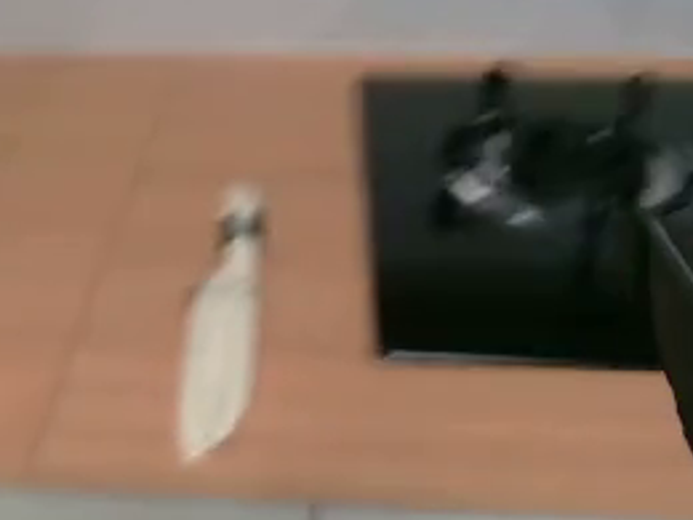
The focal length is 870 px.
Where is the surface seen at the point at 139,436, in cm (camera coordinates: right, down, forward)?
(-11.8, 10.0, 48.2)

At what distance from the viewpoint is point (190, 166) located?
0.72 meters

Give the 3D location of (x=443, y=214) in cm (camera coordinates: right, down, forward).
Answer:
(7.0, -3.4, 67.5)

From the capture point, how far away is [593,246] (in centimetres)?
65.0

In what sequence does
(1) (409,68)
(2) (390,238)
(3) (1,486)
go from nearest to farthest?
(3) (1,486), (2) (390,238), (1) (409,68)

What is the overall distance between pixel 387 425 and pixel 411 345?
68 mm

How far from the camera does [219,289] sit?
0.57 metres

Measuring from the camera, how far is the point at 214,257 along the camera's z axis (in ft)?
2.04

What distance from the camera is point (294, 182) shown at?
27.86 inches

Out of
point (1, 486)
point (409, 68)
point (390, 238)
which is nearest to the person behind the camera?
point (1, 486)

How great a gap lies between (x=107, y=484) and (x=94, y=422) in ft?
0.15

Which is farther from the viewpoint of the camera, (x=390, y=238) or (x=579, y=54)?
(x=579, y=54)

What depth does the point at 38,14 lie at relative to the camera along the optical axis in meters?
0.92

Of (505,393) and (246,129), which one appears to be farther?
(246,129)

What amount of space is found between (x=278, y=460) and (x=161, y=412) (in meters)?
0.08

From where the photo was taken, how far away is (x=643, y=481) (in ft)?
1.60

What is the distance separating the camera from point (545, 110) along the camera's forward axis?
0.78 m

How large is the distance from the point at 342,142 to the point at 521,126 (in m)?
0.15

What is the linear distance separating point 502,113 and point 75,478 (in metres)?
0.49

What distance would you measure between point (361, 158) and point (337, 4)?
249 millimetres

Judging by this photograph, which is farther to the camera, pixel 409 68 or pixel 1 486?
pixel 409 68

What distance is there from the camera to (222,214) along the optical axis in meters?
0.67

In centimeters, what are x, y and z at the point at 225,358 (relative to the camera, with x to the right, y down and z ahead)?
(-7.4, 6.0, 51.8)
